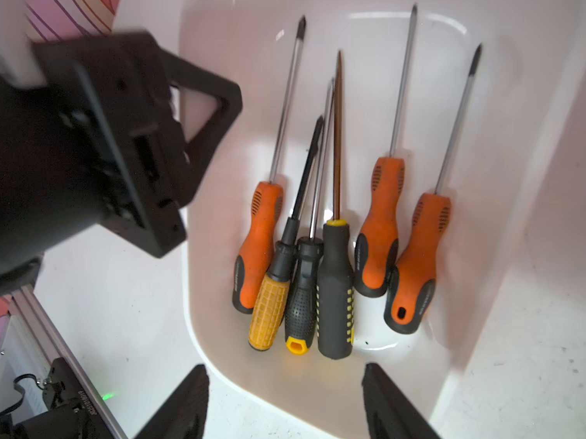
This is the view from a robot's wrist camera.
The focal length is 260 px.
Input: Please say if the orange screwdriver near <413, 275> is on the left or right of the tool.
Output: right
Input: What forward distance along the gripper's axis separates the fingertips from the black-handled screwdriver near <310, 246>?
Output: approximately 10.0 cm
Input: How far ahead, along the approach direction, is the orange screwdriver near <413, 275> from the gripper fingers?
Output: approximately 6.8 cm
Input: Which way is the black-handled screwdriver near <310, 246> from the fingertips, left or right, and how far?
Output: 1.1 cm right
